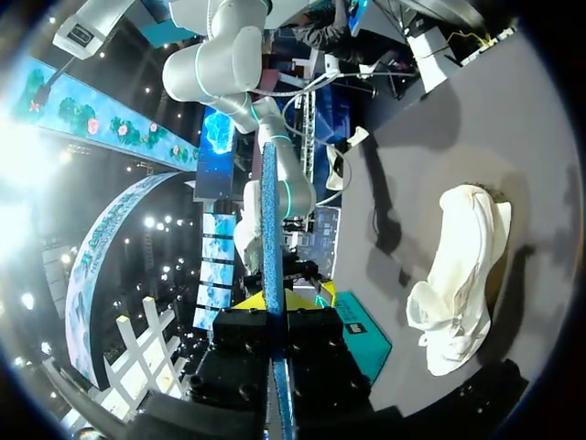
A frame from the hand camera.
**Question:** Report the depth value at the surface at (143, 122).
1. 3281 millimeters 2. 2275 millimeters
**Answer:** 1

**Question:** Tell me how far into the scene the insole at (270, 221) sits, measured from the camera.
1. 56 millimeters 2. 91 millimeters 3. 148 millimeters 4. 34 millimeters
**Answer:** 2

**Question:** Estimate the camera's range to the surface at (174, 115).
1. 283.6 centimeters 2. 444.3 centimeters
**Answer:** 2

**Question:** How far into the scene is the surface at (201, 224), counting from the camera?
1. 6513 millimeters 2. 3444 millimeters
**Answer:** 1

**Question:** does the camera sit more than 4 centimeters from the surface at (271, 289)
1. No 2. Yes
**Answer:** 2

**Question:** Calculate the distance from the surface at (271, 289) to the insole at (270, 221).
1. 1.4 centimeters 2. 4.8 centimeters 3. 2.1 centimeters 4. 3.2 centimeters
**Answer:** 4

